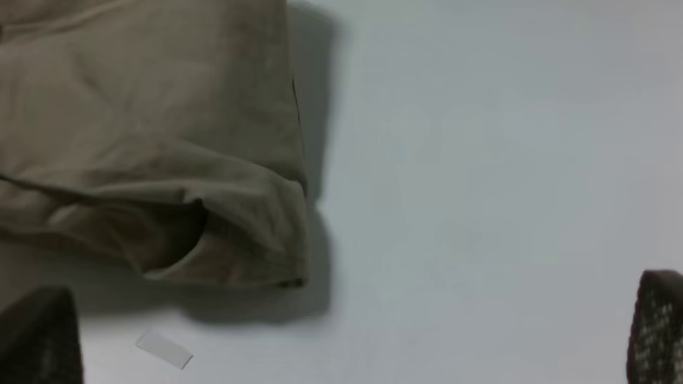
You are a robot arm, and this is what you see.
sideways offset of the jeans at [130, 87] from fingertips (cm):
11.0 to the left
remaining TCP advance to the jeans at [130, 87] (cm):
27.1
